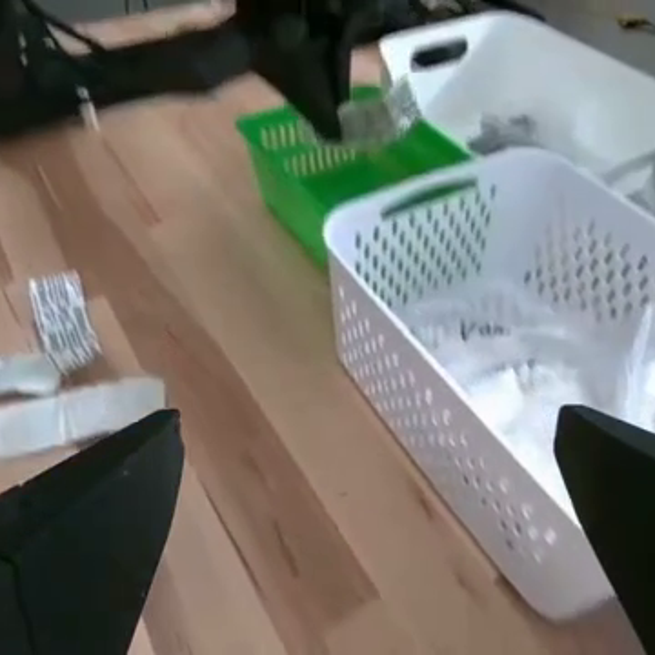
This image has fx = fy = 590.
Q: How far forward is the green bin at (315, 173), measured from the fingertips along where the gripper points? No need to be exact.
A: ~36 centimetres
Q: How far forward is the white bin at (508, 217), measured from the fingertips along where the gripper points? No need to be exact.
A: ~24 centimetres
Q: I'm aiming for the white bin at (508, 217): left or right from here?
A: right
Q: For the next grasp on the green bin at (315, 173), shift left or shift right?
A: left
